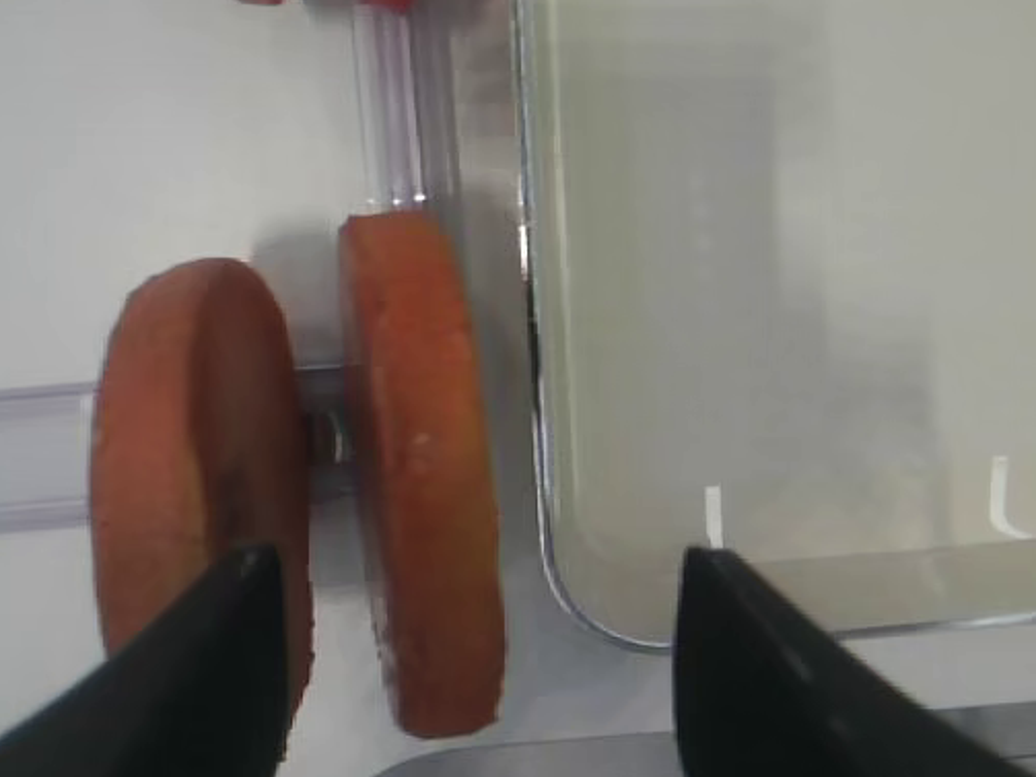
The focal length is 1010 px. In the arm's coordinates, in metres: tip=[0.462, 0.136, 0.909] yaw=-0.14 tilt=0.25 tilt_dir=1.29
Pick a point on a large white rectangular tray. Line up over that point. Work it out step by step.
Large white rectangular tray: at (802, 213)
Where the gripper would land: (472, 520)
Gap right in the picture ~ 0.083 m
Gap up in the picture ~ 0.045 m
Picture right, in the arm's axes = (cos(yaw), sin(yaw)) = (cos(-0.14), sin(-0.14)) = (0.990, -0.140)
Picture up, in the arm's axes = (-sin(yaw), cos(yaw)) = (0.140, 0.990)
Move = gap right * picture right + gap up * picture up = 0.083 * (0.990, -0.140) + 0.045 * (0.140, 0.990) = (0.088, 0.033) m
Target = tip + move = (0.462, 0.136) + (0.088, 0.033) = (0.550, 0.169) m
Length of the move = sqrt(0.088**2 + 0.033**2) = 0.094 m
Lined up to begin with (within 0.02 m)? 0.094 >= 0.02, so no
